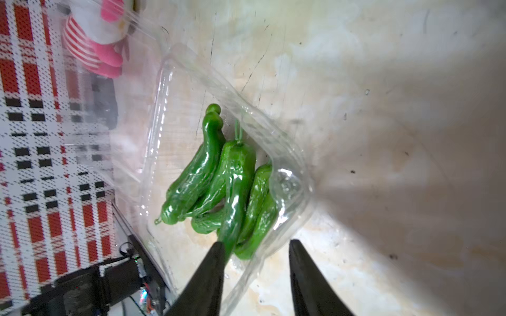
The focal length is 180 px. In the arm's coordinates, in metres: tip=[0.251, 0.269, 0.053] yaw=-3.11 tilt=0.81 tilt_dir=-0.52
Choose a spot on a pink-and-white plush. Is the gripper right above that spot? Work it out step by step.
Pink-and-white plush: pixel (95, 29)
Spot straight below the gripper: (298, 226)
Gap right in the picture ≈ -0.302 m
Gap up in the picture ≈ 0.215 m
Picture right, in the arm's axes = (cos(yaw), sin(yaw)) = (cos(-3.11), sin(-3.11)) = (-1.000, -0.032)
Picture up, in the arm's axes = (-sin(yaw), cos(yaw)) = (0.032, -1.000)
Move = gap right × picture right + gap up × picture up = -0.302 × (-1.000, -0.032) + 0.215 × (0.032, -1.000) = (0.309, -0.205) m
Goal = tip + move = (0.251, 0.269) + (0.309, -0.205) = (0.560, 0.064) m
Length of the move = √(0.309² + (-0.205)²) = 0.371 m
Lined up (within 0.02 m)? 0.371 ≥ 0.02, so no
